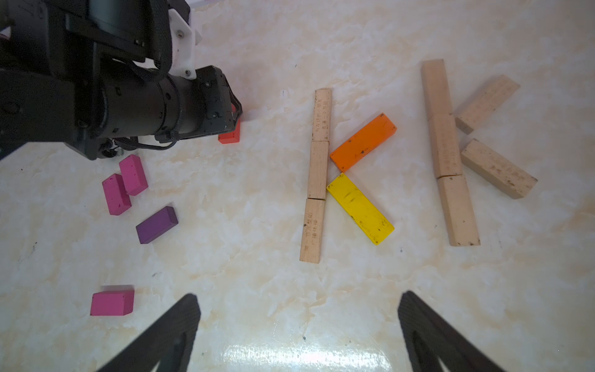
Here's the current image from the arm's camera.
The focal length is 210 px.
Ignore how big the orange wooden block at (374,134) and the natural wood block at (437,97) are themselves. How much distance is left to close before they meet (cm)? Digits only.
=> 4
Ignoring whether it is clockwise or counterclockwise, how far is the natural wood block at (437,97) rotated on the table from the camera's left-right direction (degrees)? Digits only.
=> 89
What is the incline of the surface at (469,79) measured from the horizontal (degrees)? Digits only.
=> 0
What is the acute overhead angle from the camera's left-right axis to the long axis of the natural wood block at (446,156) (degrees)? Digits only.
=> 90
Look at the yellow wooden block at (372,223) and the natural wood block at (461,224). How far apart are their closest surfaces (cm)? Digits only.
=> 6
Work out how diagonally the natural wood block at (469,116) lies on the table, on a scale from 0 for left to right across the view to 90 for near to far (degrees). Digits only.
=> 40
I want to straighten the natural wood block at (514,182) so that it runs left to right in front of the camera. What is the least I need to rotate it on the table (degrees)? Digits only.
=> 43
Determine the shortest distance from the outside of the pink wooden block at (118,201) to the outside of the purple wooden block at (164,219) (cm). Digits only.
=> 4
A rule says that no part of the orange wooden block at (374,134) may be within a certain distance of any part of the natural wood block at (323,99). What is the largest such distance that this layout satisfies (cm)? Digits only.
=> 2
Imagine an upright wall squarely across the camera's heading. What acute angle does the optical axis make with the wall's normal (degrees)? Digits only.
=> 73
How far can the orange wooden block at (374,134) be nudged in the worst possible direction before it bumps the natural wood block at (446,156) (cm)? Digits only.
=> 4
